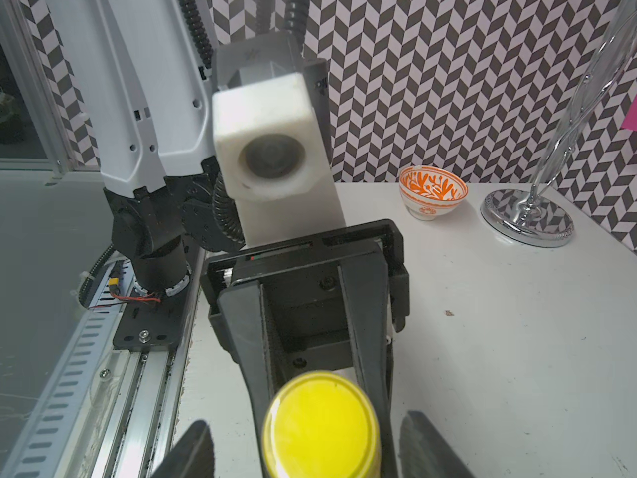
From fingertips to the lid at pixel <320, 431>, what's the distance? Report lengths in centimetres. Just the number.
0.9
